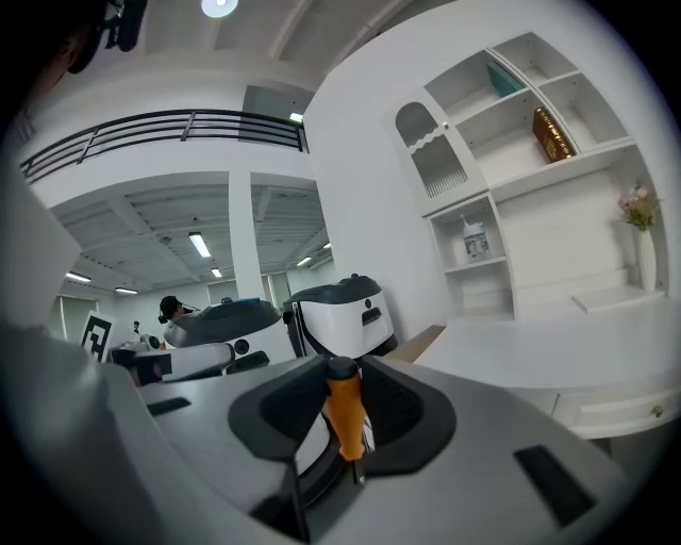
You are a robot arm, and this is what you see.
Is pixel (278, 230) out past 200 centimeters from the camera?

Yes

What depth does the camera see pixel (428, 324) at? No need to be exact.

94 centimeters

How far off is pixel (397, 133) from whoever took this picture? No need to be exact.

64 centimeters

